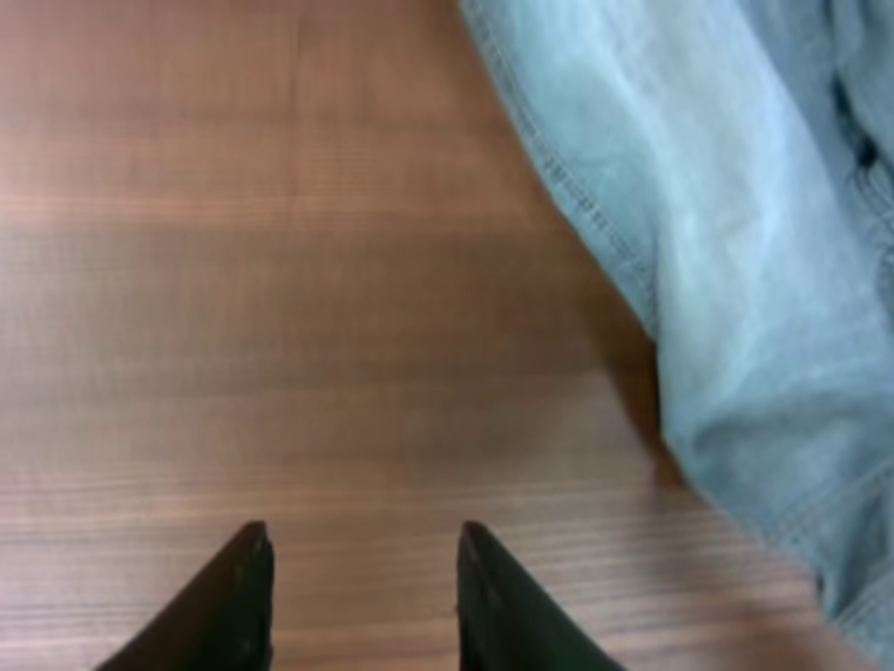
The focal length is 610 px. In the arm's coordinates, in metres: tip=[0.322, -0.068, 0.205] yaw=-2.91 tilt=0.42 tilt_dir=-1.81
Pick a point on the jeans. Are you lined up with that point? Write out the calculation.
Jeans: pixel (809, 409)
Going straight down, the gripper lands at: (283, 366)
Offset right in the image ~ 0.278 m
Offset up in the image ~ -0.021 m
Image right, in the arm's axes = (cos(yaw), sin(yaw)) = (cos(-2.91), sin(-2.91)) = (-0.973, -0.230)
Image up, in the arm's axes = (-sin(yaw), cos(yaw)) = (0.230, -0.973)
Move = offset right * image right + offset up * image up = 0.278 * (-0.973, -0.230) + (-0.021) * (0.230, -0.973) = (-0.275, -0.044) m
Goal = tip + move = (0.322, -0.068) + (-0.275, -0.044) = (0.047, -0.112) m
Length of the move = sqrt((-0.275)**2 + (-0.044)**2) = 0.278 m
Lined up (within 0.02 m)? 0.278 >= 0.02, so no
